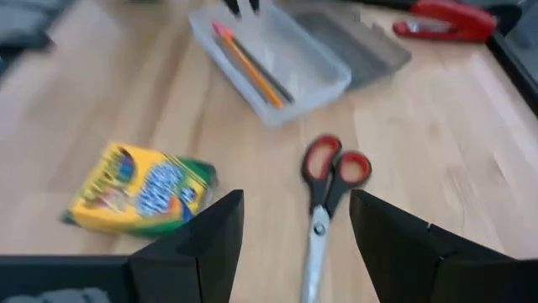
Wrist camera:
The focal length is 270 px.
how far till the fingertips are even with the yellow-green crayon box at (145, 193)
Measure in inches. Just the number.
4.2
Which way is the yellow-green crayon box from the fingertips, left or right, and how far? Measure in inches. Just the number. Use signs: + is left.
4.6
